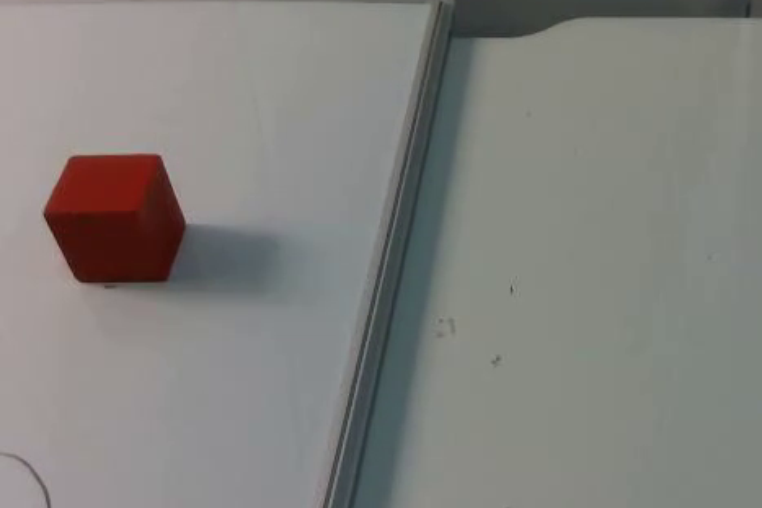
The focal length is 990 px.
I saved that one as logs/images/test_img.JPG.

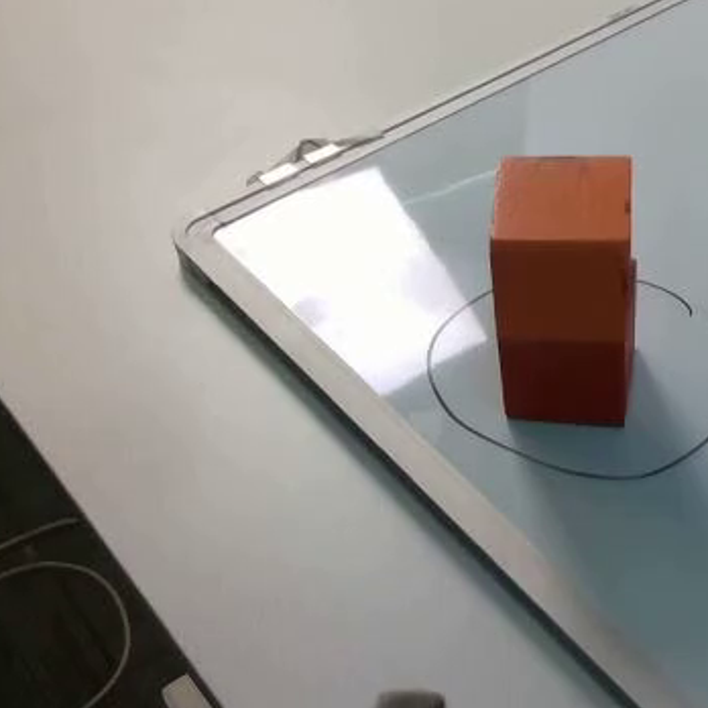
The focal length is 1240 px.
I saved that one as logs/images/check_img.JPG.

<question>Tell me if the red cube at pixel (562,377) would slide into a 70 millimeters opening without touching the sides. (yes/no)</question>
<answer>yes</answer>
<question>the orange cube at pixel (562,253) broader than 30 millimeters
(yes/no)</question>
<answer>yes</answer>
